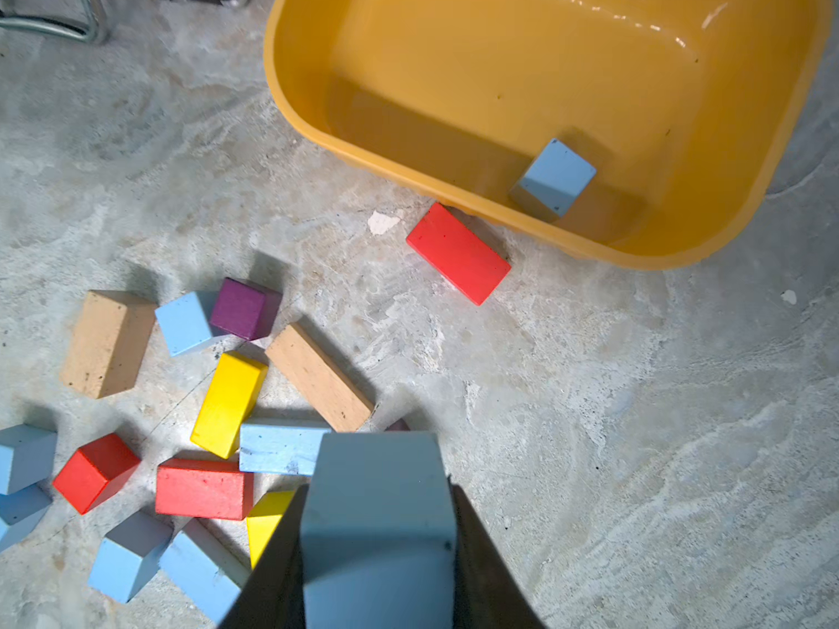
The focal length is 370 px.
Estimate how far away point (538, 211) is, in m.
0.221
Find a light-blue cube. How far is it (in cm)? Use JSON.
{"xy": [0, 519], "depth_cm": 23.8}
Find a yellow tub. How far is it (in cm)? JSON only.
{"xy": [432, 69], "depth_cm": 24.2}
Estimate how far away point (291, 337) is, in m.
0.235
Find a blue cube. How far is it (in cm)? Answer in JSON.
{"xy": [188, 332], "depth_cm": 22.6}
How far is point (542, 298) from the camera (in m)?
0.236
